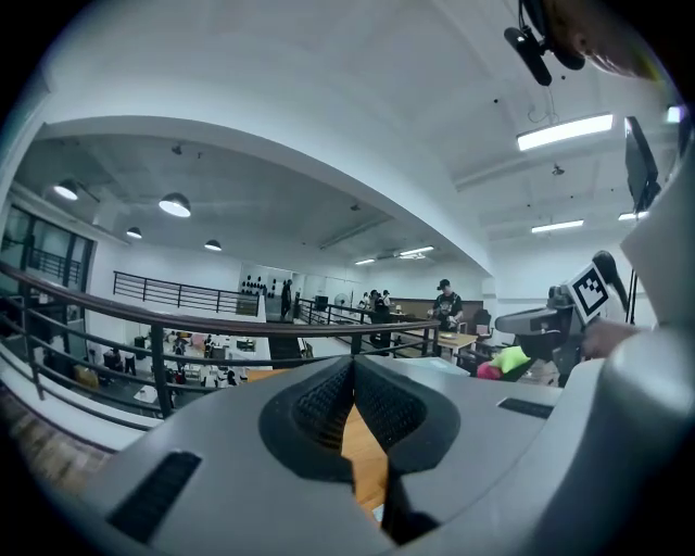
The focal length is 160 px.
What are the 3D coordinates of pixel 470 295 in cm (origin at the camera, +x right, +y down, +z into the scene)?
(374.1, 59.3, 436.1)

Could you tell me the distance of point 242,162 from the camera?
2.301 metres

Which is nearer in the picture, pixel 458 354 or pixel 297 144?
pixel 297 144

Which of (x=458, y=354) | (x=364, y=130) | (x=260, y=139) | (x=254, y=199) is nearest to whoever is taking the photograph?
(x=260, y=139)

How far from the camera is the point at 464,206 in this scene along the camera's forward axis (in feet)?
9.210

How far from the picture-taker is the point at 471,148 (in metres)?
1.831

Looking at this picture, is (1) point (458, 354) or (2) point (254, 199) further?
(2) point (254, 199)

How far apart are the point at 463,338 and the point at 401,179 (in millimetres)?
2260

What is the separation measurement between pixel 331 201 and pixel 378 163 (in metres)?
2.365

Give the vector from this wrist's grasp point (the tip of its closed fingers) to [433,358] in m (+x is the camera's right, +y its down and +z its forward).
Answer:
(0.488, 0.429, 0.730)

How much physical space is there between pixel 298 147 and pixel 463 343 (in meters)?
2.631

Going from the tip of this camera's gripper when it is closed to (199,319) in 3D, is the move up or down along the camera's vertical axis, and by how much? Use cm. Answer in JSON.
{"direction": "down", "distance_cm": 17.1}

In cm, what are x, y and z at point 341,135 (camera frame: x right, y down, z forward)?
(-6.7, -125.8, 118.9)

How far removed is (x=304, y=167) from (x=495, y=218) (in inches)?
182.51

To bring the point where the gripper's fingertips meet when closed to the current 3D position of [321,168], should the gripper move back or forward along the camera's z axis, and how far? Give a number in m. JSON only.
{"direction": "forward", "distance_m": 1.006}

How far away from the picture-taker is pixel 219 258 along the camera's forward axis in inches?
181.66

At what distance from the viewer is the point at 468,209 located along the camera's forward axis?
9.722 ft

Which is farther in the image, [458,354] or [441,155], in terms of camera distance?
[441,155]

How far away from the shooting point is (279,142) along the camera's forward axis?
869 mm

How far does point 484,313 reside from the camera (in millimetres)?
3923

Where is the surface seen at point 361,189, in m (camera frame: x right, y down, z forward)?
(0.106, -0.770, 1.344)

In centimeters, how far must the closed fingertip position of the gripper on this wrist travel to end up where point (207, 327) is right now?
95.1

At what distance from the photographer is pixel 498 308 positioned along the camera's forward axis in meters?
3.660

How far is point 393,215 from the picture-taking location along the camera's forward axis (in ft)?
5.641

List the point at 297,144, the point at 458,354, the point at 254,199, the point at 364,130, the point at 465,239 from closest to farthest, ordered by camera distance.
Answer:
the point at 297,144 → the point at 364,130 → the point at 458,354 → the point at 465,239 → the point at 254,199

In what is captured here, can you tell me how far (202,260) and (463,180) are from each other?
716.4 cm

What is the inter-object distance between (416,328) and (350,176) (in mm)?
1599
